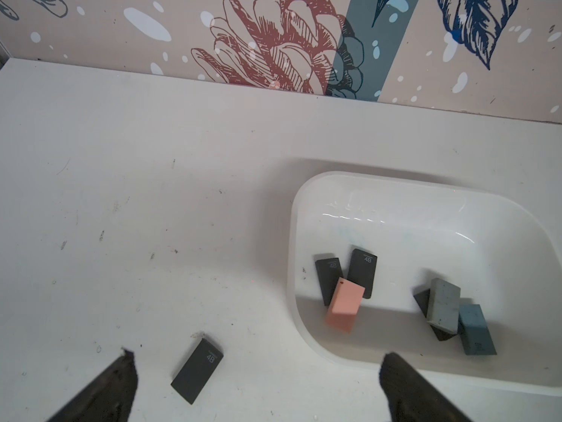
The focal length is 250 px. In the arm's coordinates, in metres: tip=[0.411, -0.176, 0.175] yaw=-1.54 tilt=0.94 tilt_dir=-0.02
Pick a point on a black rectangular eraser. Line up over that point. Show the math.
Black rectangular eraser: at (192, 378)
Spot straight below the gripper: (242, 361)
Offset right in the picture ≈ -0.044 m
Offset up in the picture ≈ -0.014 m
Picture right, in the arm's axes = (cos(yaw), sin(yaw)) = (cos(-1.54), sin(-1.54)) = (0.031, -1.000)
Picture up, in the arm's axes = (-sin(yaw), cos(yaw)) = (1.000, 0.031)
Move = offset right × picture right + offset up × picture up = -0.044 × (0.031, -1.000) + (-0.014) × (1.000, 0.031) = (-0.015, 0.044) m
New position = tip + move = (0.411, -0.176) + (-0.015, 0.044) = (0.396, -0.132) m
Length of the move = √((-0.015)² + 0.044²) = 0.046 m
Lined up to begin with (within 0.02 m)? 0.046 ≥ 0.02, so no
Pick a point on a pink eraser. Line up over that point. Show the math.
Pink eraser: at (348, 293)
Spot straight below the gripper: (242, 361)
Offset right in the picture ≈ 0.101 m
Offset up in the picture ≈ 0.055 m
Picture right, in the arm's axes = (cos(yaw), sin(yaw)) = (cos(-1.54), sin(-1.54)) = (0.031, -1.000)
Picture up, in the arm's axes = (-sin(yaw), cos(yaw)) = (1.000, 0.031)
Move = offset right × picture right + offset up × picture up = 0.101 × (0.031, -1.000) + 0.055 × (1.000, 0.031) = (0.058, -0.099) m
New position = tip + move = (0.411, -0.176) + (0.058, -0.099) = (0.469, -0.275) m
Length of the move = √(0.058² + (-0.099)²) = 0.115 m
Lined up to begin with (within 0.02 m)? 0.115 ≥ 0.02, so no
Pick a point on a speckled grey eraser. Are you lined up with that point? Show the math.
Speckled grey eraser: at (443, 305)
Spot straight below the gripper: (242, 361)
Offset right in the picture ≈ 0.195 m
Offset up in the picture ≈ 0.045 m
Picture right, in the arm's axes = (cos(yaw), sin(yaw)) = (cos(-1.54), sin(-1.54)) = (0.031, -1.000)
Picture up, in the arm's axes = (-sin(yaw), cos(yaw)) = (1.000, 0.031)
Move = offset right × picture right + offset up × picture up = 0.195 × (0.031, -1.000) + 0.045 × (1.000, 0.031) = (0.051, -0.194) m
New position = tip + move = (0.411, -0.176) + (0.051, -0.194) = (0.462, -0.370) m
Length of the move = √(0.051² + (-0.194)²) = 0.201 m
Lined up (within 0.02 m)? 0.201 ≥ 0.02, so no
